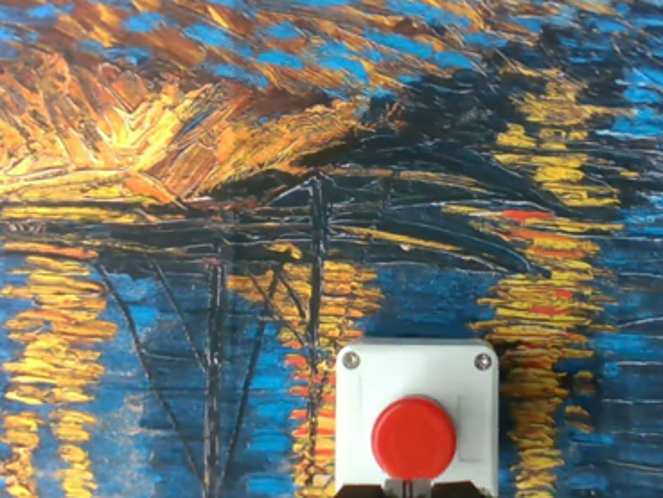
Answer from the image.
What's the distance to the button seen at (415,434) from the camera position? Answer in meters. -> It's roughly 0.302 m from the lens.
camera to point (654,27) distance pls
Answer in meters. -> Close to 0.376 m.
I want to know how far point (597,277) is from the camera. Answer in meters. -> Depth: 0.377 m.
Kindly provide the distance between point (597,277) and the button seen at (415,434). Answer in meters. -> Best guess: 0.133 m.
